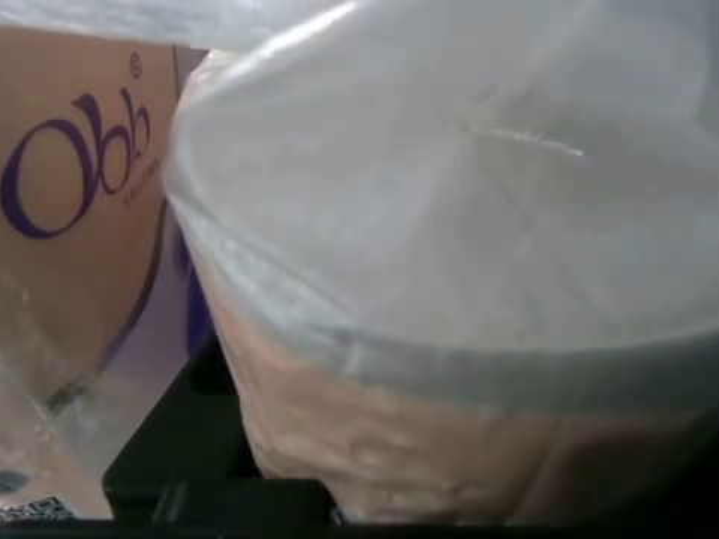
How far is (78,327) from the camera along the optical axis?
0.128m

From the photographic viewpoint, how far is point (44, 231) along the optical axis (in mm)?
113

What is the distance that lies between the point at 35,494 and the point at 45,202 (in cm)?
8.5

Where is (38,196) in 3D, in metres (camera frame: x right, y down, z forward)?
(-0.068, -0.016, 0.110)

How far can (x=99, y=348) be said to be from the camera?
135 mm

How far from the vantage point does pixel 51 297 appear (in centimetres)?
11.9

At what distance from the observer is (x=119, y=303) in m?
0.139

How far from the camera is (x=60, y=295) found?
0.121 meters

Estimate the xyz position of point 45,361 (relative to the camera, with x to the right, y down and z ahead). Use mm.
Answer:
(-73, 22, 121)

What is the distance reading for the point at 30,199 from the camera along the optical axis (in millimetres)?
109

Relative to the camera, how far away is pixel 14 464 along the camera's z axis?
0.131 m

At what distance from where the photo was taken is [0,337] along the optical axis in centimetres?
11.0

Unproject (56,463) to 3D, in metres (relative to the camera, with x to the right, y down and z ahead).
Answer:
(-0.081, 0.052, 0.137)
